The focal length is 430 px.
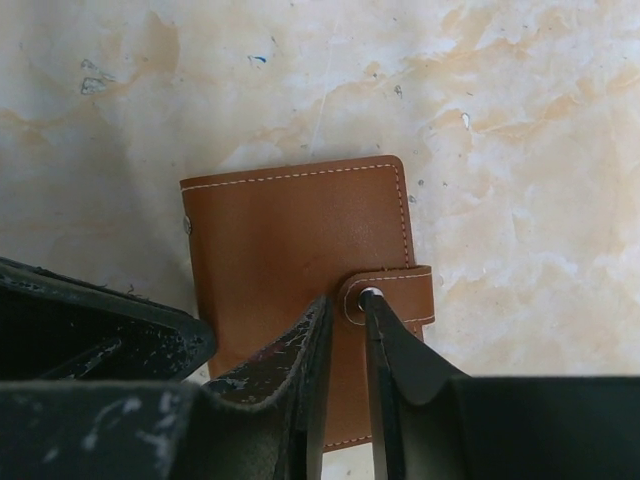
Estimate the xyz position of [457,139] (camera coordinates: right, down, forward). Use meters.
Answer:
(0.056, -0.041, 0.172)

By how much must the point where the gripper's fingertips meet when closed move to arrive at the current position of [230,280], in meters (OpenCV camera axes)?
(-0.041, -0.008, 0.004)

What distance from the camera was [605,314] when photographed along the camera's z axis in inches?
7.21

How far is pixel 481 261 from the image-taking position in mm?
176

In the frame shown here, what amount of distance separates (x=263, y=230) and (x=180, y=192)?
1.44 inches

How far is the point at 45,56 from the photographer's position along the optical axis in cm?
15.7

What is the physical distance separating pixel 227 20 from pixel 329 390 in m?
0.14

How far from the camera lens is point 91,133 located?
16.0 cm

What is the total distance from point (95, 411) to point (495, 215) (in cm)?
16.9

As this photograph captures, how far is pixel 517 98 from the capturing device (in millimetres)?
173

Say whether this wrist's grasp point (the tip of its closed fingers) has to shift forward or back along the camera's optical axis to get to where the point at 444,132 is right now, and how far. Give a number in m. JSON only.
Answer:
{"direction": "forward", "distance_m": 0.023}

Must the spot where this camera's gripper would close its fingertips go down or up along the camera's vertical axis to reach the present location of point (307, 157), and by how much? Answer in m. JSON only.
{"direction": "up", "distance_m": 0.053}

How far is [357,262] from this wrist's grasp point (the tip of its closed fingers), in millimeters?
15

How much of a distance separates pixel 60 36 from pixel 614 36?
0.22m

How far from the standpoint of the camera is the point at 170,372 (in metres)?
0.13

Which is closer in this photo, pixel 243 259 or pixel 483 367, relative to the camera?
pixel 243 259

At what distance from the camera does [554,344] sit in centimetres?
18.2

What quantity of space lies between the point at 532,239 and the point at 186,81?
0.496ft

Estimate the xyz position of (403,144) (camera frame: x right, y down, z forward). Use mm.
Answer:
(33, -38, 170)

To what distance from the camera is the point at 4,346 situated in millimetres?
99

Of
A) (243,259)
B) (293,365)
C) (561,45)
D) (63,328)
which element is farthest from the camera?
(561,45)

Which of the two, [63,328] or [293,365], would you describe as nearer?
[293,365]

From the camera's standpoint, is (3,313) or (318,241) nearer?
(3,313)

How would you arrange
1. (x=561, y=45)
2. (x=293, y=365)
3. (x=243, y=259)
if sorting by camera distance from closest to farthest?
(x=293, y=365) < (x=243, y=259) < (x=561, y=45)

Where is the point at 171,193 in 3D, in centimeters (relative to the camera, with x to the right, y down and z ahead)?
(-5.4, -1.7, 16.3)

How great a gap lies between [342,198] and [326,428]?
85 millimetres

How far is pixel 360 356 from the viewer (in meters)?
0.16
